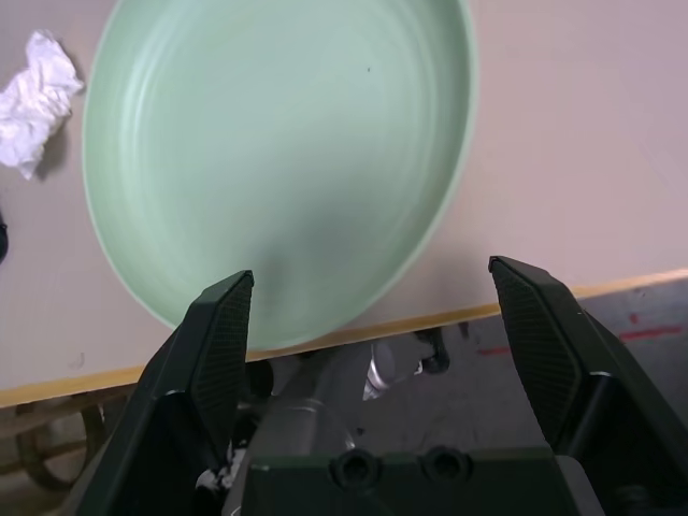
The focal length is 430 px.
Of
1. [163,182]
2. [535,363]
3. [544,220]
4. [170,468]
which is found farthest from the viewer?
[163,182]

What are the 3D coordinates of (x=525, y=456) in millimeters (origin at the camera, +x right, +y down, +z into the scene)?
(31, 33, 69)

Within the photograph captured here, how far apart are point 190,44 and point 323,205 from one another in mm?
117

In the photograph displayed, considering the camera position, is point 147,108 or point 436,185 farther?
point 147,108

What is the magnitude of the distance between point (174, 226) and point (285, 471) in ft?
0.581

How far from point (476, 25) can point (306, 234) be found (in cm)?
10.6

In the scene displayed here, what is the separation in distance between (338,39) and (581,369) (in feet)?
0.528

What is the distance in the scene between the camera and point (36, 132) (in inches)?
9.86

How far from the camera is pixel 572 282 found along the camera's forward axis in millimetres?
144

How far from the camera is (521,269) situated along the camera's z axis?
113 millimetres

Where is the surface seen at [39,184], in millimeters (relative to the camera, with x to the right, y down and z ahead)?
(-193, -48, 270)

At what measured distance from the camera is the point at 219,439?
91mm

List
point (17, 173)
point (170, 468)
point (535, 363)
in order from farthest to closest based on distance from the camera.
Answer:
1. point (17, 173)
2. point (535, 363)
3. point (170, 468)

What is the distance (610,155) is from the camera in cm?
14.0

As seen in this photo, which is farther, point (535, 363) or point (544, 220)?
point (544, 220)

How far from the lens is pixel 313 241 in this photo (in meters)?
0.185

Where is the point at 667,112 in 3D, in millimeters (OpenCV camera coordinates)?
(105, -47, 133)

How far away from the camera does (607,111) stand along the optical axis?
0.459 feet

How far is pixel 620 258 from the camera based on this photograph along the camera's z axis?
13.8 centimetres

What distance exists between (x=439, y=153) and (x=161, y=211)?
0.147 meters

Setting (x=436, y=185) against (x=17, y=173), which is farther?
(x=17, y=173)

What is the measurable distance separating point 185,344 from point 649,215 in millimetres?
144

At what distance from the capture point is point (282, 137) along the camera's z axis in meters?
0.193
